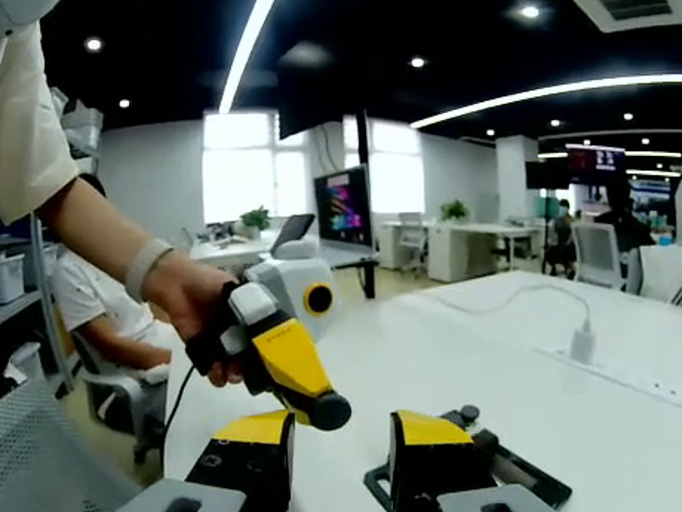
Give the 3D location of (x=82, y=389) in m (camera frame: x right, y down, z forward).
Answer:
(-1.504, 0.765, 1.242)

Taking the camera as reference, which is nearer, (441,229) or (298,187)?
(441,229)

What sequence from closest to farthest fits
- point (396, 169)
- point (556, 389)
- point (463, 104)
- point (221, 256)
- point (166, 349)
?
point (556, 389), point (166, 349), point (221, 256), point (463, 104), point (396, 169)

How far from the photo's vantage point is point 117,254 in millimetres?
262

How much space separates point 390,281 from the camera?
161.74 inches

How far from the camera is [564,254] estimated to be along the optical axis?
3.24 metres

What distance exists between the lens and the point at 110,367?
71.7 cm

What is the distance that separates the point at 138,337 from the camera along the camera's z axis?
0.80 m

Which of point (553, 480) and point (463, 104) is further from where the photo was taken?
point (463, 104)

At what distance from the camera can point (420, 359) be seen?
480mm

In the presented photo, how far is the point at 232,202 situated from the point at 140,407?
3.82 meters

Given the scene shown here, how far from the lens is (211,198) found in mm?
4048

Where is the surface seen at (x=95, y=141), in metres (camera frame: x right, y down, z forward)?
(-2.386, -1.143, 2.234)

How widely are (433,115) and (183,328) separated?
5.31 metres

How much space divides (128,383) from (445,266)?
12.191 feet

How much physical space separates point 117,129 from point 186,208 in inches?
64.33

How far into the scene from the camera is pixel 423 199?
17.017 feet

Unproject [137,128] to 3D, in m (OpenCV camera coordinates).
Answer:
(-2.853, -1.824, 3.490)

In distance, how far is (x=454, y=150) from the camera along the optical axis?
5.36 meters

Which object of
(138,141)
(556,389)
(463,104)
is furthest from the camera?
(463,104)

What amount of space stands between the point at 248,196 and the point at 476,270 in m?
3.33

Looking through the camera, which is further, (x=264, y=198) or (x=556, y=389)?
(x=264, y=198)

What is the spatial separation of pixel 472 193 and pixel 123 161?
5757 mm
